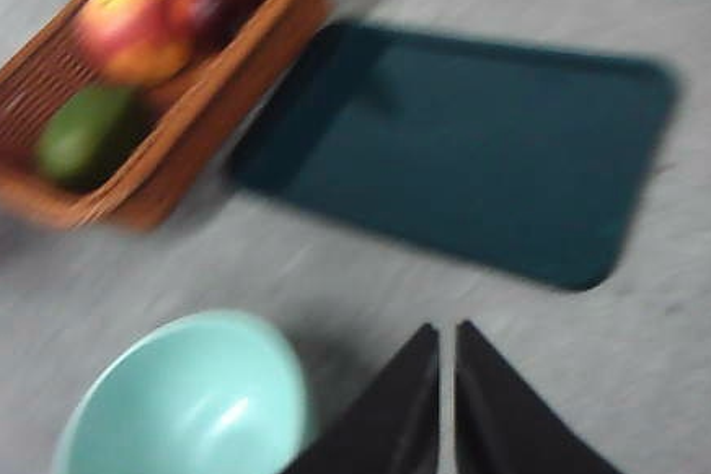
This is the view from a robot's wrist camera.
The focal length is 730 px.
The lateral move that lines the hand up with the teal bowl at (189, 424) is 13.1 cm to the left.
The forward offset of the avocado from the gripper's fingertips along the approach axis is 34.3 cm.
Horizontally, the avocado is offset from the gripper to the left.
